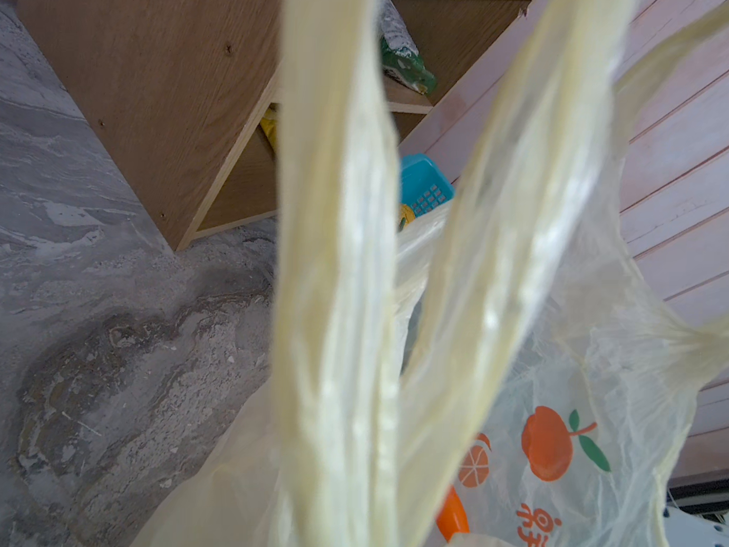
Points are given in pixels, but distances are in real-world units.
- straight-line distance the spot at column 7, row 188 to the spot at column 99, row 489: 21 centimetres.
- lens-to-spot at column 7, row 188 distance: 25 centimetres.
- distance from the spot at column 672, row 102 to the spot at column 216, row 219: 58 centimetres.
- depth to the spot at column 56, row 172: 28 centimetres.
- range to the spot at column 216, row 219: 34 centimetres.
